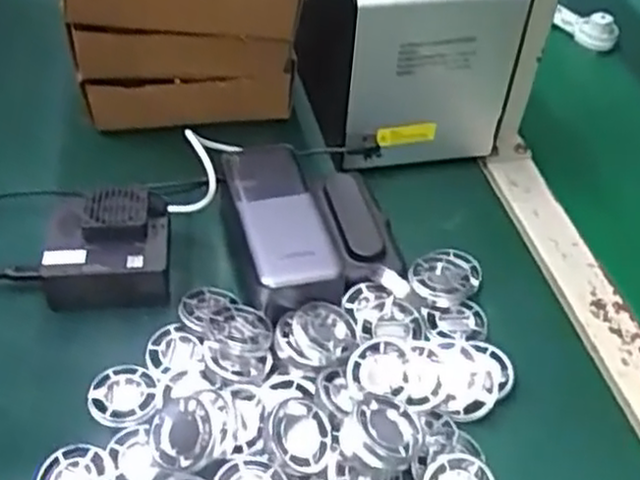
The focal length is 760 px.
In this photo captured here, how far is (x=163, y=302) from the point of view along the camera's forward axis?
1.539 ft

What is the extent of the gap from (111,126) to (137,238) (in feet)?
0.524

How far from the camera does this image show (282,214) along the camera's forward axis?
0.474 metres

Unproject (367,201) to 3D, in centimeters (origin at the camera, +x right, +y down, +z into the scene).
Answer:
(3.2, -2.7, 52.3)

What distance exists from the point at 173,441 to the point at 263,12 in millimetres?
301

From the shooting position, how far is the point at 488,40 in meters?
0.520

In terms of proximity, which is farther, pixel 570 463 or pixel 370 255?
pixel 370 255

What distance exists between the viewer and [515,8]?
0.507 metres

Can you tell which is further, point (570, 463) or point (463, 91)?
point (463, 91)

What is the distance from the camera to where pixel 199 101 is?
1.930 ft

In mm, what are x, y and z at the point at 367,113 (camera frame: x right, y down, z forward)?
(34, -90, 541)

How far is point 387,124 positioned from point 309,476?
26.6 centimetres

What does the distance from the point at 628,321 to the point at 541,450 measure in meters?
0.122

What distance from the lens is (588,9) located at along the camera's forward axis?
31.81 inches

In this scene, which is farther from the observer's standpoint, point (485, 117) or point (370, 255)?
point (485, 117)

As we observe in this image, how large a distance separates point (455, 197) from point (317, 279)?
179 millimetres

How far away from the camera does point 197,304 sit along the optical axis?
46.0 centimetres

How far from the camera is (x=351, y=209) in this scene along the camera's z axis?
518 millimetres

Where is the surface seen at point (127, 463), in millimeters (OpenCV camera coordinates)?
(-101, 117, 390)

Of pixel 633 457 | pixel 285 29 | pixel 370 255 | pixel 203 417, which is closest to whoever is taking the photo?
pixel 203 417

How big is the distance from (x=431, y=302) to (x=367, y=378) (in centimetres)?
7.4

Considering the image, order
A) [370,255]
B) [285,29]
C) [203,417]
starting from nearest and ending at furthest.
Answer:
[203,417] → [370,255] → [285,29]

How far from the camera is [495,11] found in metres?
0.507
